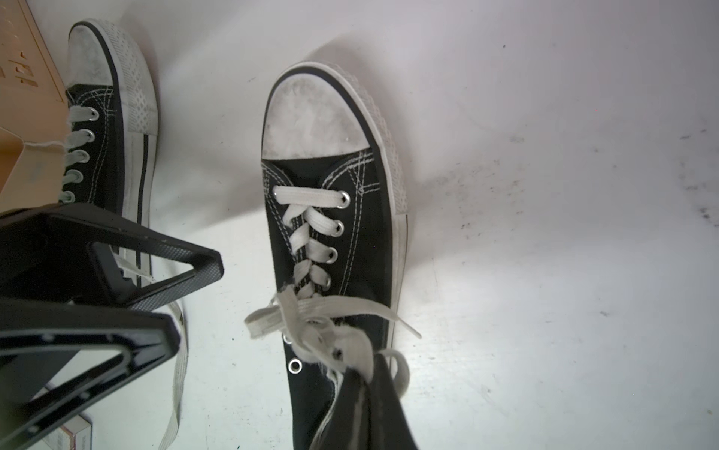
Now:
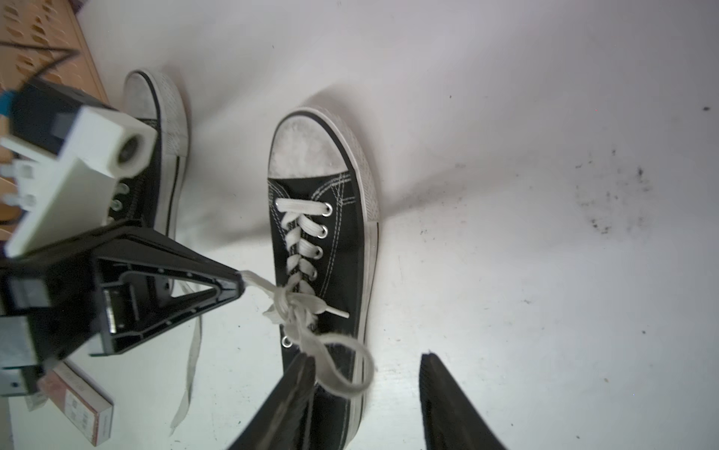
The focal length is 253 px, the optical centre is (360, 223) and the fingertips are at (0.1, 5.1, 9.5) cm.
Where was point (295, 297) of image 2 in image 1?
[306, 312]
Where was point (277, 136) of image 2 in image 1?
[273, 102]
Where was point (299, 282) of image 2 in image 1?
[311, 296]
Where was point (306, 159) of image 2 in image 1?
[313, 133]
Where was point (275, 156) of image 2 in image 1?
[270, 130]
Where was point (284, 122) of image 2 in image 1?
[281, 83]
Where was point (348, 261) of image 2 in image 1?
[371, 265]
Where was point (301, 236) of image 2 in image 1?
[310, 235]
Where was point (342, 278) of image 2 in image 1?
[363, 286]
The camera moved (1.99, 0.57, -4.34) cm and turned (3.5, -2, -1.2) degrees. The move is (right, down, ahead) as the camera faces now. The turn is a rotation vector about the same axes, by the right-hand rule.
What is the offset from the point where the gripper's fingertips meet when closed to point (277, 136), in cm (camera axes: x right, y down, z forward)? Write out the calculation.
Same point in image 1: (273, 102)
Lens distortion: small
Without the rotation = (273, 102) rotated by (-3.5, 2, 1.2) degrees = (287, 120)
Disparity in y = 120 - 136 = -16 px
Pixels from centre = 120 - 223 = -103 px
Depth = (focal length * move down - pixels from centre * move ahead) / disparity = (253 * 0.57 - (-103) * (-4.34)) / (-16) = (144.21 - 447.02) / (-16) = -302.81 / (-16) = 18.9 cm
Right of the camera: about -6.2 cm
Down from the camera: about -6.1 cm
Offset = (right, down, depth) - fingertips = (-6.2, -6.1, 18.9) - (0.1, 5.1, 9.5) = (-6.3, -11.2, 9.4) cm
Between the fingers? no
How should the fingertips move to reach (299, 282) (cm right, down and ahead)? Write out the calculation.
Same point in image 1: (311, 296)
Lens distortion: small
Without the rotation = (311, 296) rotated by (-3.5, 2, 1.2) degrees = (318, 312)
Disparity in y = 312 - 282 = 30 px
Pixels from centre = 312 - 223 = 89 px
Depth = (focal length * move down - pixels from centre * move ahead) / disparity = (253 * 0.57 - 89 * (-4.34)) / 30 = (144.21 - (-386.26)) / 30 = 530.47 / 30 = 17.7 cm
Right of the camera: about -4.3 cm
Down from the camera: about 3.9 cm
Offset = (right, down, depth) - fingertips = (-4.3, 3.9, 17.7) - (0.1, 5.1, 9.5) = (-4.4, -1.2, 8.2) cm
Between the fingers? no
